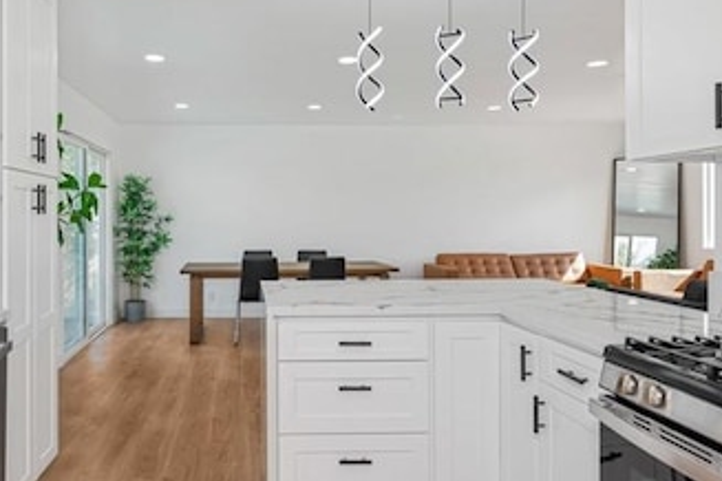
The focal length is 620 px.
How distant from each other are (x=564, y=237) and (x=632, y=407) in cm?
762

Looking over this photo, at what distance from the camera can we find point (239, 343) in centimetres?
635

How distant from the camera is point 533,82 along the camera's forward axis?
20.0 feet

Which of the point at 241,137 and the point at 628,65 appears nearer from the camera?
the point at 628,65

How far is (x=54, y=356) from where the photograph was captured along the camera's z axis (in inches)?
113

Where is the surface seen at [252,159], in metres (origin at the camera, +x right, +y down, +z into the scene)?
(-1.46, -1.07, 8.02)

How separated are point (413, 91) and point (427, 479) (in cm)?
444

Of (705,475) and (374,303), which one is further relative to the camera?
(374,303)

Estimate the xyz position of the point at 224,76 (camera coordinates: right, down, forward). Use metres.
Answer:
(-1.21, -1.43, 5.23)

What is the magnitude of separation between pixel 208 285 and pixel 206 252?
0.43m

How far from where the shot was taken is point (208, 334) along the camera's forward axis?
6883 mm

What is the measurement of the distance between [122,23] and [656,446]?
353cm

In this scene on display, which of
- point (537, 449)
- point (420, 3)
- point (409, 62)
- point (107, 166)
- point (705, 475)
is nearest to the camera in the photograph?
point (705, 475)

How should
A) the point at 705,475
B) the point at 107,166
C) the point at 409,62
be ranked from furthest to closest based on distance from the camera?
1. the point at 107,166
2. the point at 409,62
3. the point at 705,475

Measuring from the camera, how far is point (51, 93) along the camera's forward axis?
2828 millimetres

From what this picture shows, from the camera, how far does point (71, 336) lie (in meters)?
5.92

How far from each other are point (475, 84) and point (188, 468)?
14.8 ft

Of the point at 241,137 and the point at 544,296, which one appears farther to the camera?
the point at 241,137

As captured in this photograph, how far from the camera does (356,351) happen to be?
101 inches

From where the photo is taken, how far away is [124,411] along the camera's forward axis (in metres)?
3.98

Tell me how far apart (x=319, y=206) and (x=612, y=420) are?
6683mm

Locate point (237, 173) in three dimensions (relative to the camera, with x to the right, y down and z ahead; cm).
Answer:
(-165, -89, 797)

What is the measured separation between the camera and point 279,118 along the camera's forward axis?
7.61 meters
